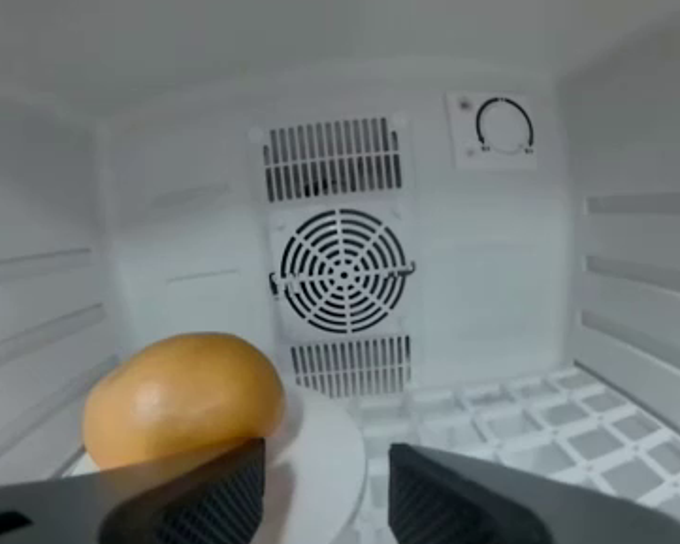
Question: Camera distance of point [567, 112] in millimeters? Roughly is fine. Just the number.
Answer: 160

Question: How far does the fan grille at pixel [341, 268] lie from the point of view of this shot in millimeters? Roughly is fine. Just the number.
Answer: 178

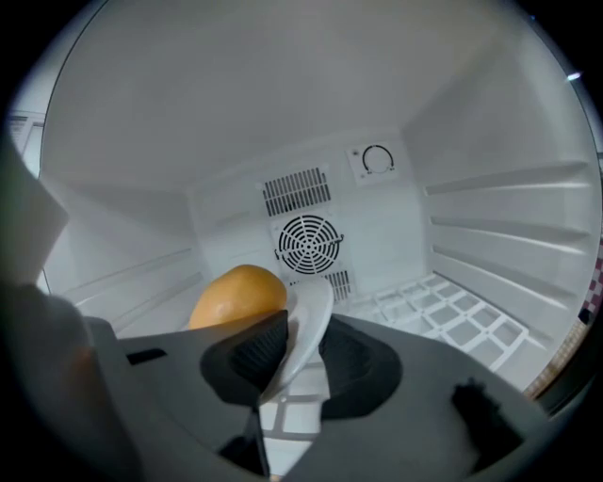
Question: Camera distance of the round fan grille at pixel [308, 243] in millimeters? Roughly is fine. Just the number.
Answer: 185

Question: How far does point [410, 257] lie from the point of view of this shot in millimeters? Roughly is fine. Just the number.
Answer: 180

